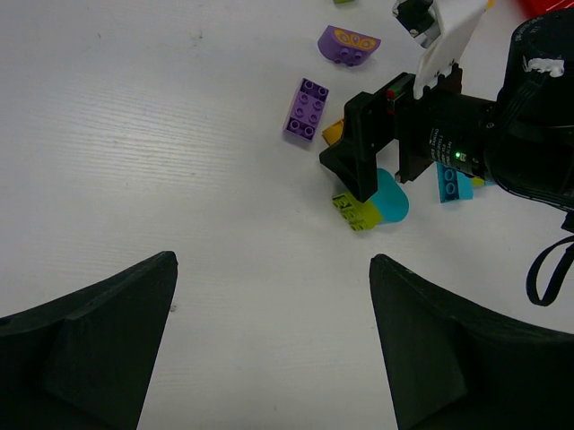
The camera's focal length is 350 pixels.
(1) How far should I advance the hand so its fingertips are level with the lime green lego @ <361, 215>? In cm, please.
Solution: 14.7 centimetres ahead.
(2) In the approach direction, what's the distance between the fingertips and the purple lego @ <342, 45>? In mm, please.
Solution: 296 millimetres ahead.
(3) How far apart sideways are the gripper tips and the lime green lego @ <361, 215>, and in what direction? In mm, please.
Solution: Close to 84 millimetres right.
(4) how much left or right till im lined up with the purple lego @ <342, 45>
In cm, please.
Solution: Estimate: 6.6 centimetres right.
